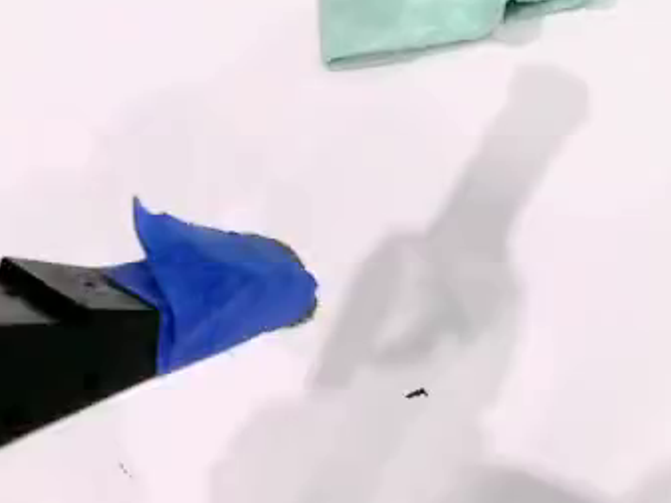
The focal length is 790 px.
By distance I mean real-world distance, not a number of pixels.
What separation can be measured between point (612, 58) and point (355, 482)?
0.09m

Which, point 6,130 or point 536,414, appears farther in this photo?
point 6,130

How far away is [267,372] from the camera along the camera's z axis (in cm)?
17.5

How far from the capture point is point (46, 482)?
0.22m

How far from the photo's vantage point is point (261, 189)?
0.18 m

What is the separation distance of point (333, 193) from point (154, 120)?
0.06m

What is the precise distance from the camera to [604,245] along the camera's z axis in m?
0.14

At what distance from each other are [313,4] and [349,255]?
5.5cm

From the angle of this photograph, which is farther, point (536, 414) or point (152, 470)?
point (152, 470)

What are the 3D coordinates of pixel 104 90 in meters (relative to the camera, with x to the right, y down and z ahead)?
(-0.062, -0.043, 0.214)

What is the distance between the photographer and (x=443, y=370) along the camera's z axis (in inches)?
5.91

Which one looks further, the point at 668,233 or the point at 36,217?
the point at 36,217

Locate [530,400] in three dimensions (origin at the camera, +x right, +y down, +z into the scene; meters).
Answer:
(0.035, 0.027, 0.139)

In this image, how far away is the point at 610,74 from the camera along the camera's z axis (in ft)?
0.45

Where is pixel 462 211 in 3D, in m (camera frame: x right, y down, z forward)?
(0.024, -0.007, 0.151)

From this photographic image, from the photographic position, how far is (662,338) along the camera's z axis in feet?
0.42

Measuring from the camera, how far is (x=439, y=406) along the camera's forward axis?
150 millimetres

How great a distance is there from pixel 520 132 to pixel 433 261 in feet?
0.10

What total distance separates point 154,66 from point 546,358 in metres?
0.12

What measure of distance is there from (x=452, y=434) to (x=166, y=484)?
0.269 feet

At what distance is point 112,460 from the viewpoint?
0.667 ft
